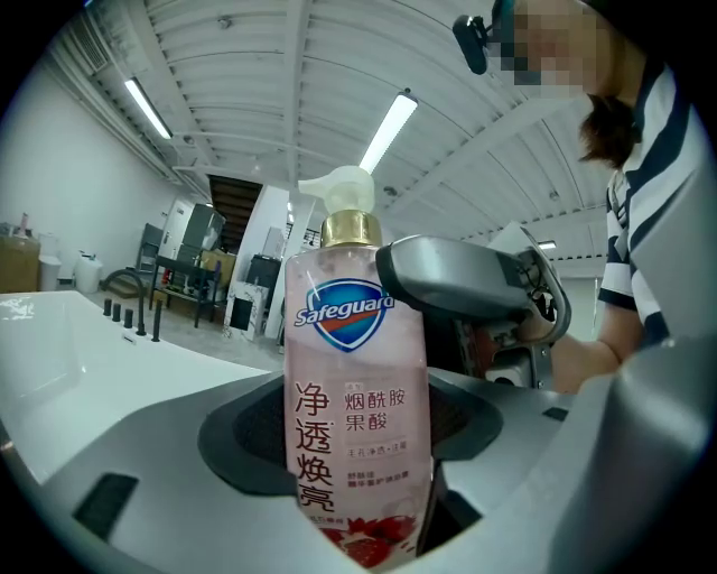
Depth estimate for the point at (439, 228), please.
329.0 centimeters
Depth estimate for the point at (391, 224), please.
355.7 centimeters
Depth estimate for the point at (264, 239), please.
348.2 centimeters
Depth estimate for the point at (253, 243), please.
295.6 centimeters
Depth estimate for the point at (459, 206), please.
239.8 centimeters
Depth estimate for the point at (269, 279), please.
288.5 centimeters
